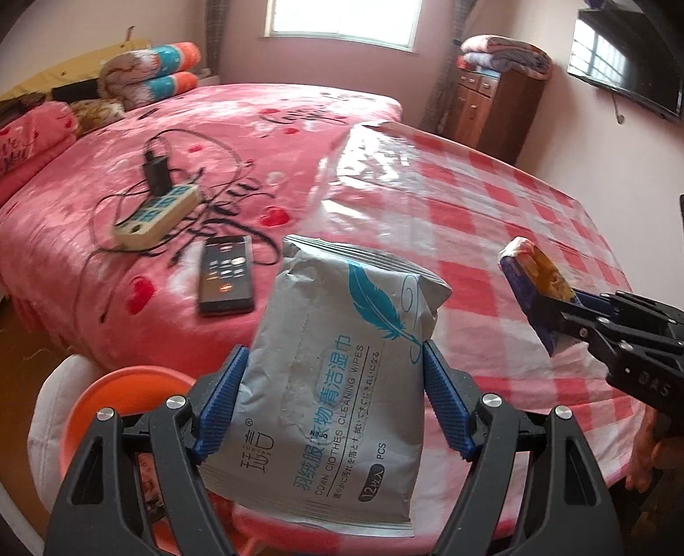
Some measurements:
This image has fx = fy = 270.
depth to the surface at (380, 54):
1.845 m
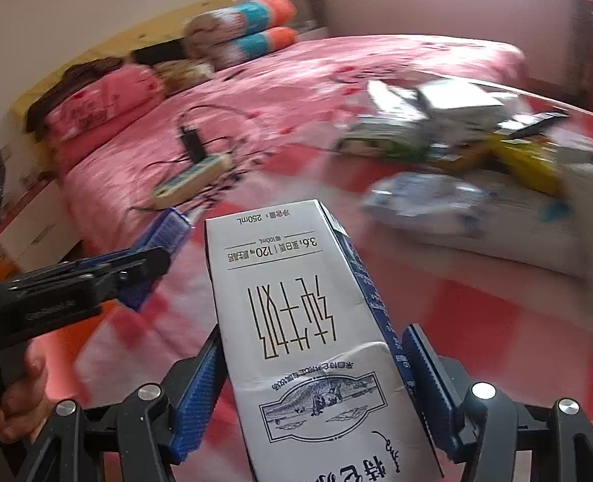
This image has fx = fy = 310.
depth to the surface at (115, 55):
1.404 m
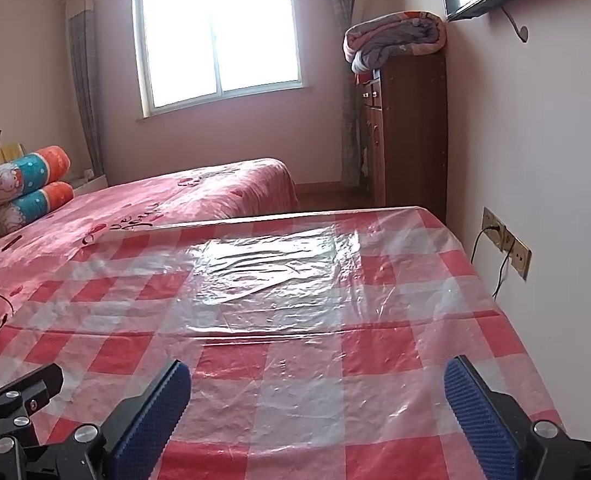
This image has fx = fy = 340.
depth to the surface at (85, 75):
2.357 m
